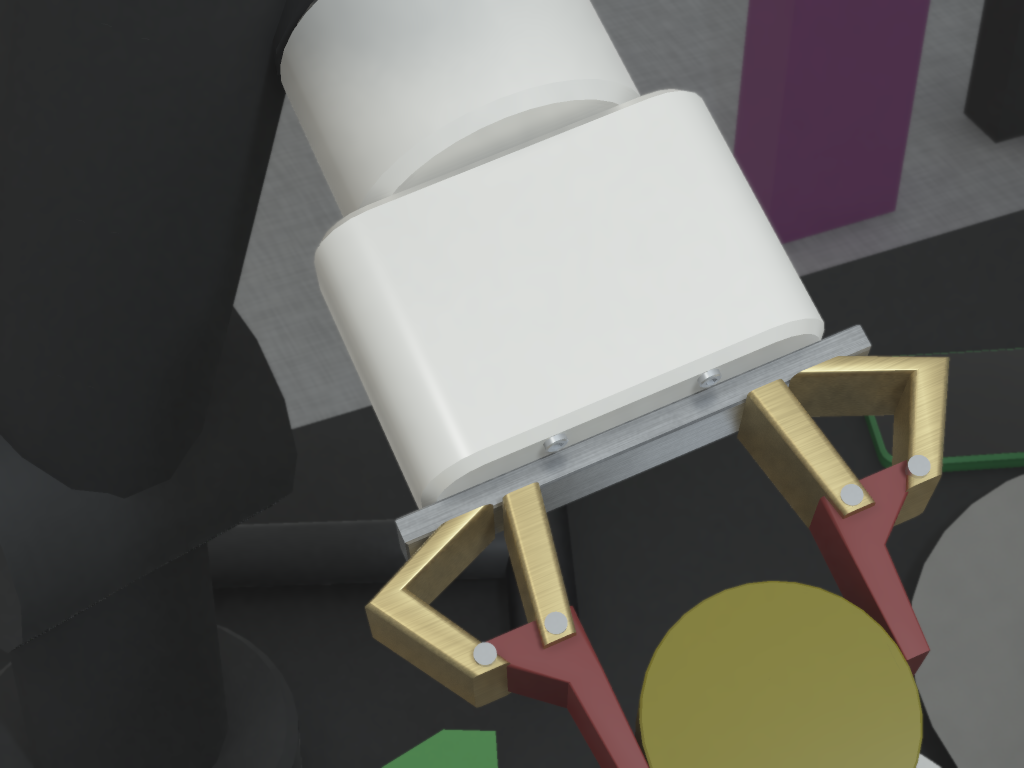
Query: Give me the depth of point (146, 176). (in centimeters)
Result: Approximately 50.0 cm.
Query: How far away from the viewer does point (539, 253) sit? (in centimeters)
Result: Approximately 44.4 cm.
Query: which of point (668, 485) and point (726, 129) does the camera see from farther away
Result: Point (726, 129).
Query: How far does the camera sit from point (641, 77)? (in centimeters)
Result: Approximately 239.0 cm.
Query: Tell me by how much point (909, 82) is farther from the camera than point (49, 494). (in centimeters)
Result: Approximately 148.1 cm.
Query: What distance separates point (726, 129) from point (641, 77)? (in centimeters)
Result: Approximately 12.9 cm.
